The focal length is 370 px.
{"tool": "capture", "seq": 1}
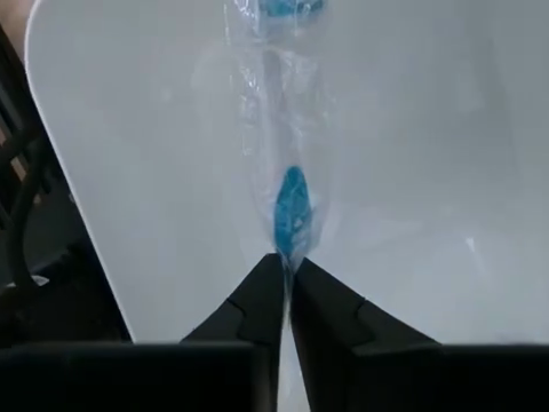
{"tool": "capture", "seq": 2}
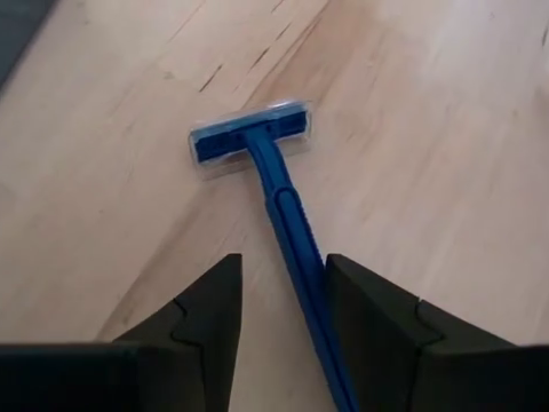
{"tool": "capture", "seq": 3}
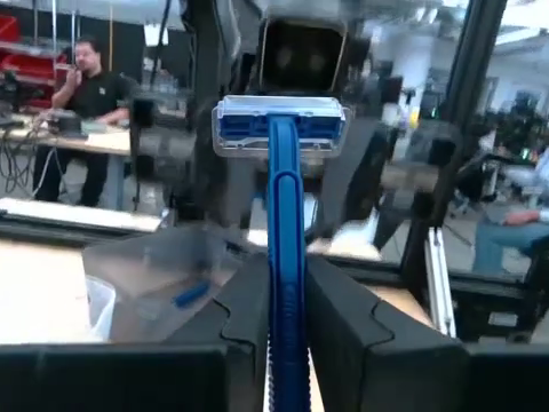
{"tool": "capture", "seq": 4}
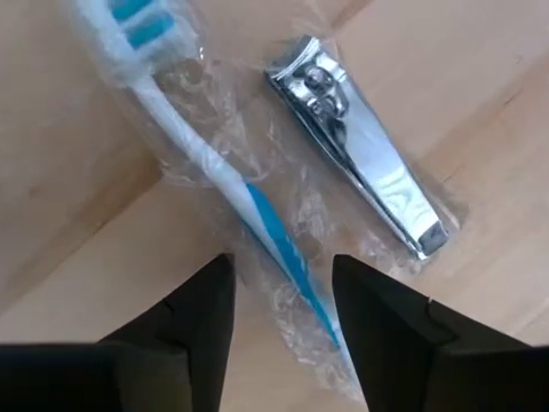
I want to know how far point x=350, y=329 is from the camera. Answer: 0.092 metres
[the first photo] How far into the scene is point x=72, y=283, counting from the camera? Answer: 0.199 metres
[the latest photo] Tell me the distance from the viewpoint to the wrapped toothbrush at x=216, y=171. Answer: 0.092 metres
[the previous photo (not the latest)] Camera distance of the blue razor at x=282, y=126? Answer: 0.115 metres
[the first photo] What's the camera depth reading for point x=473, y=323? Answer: 0.165 metres
